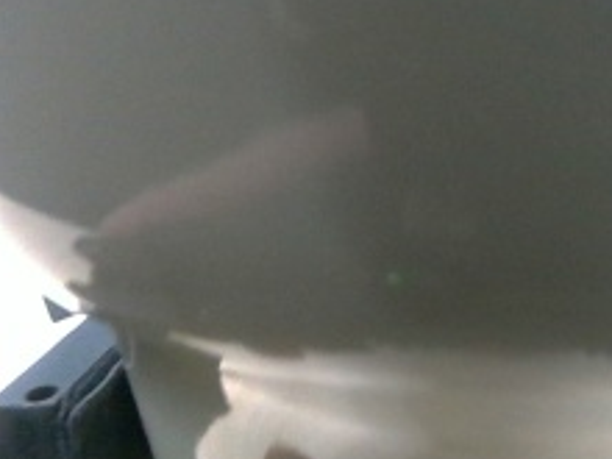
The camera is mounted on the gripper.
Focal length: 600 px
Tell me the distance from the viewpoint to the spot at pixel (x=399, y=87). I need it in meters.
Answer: 0.040 m
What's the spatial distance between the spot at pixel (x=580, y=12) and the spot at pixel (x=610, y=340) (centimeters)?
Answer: 2.5 cm
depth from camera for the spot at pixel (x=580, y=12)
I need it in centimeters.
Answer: 3.5 cm
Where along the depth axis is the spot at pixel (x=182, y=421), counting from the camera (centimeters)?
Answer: 6.8 cm
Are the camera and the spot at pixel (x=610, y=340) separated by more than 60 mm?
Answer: no
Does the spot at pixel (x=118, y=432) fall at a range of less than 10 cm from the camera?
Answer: yes
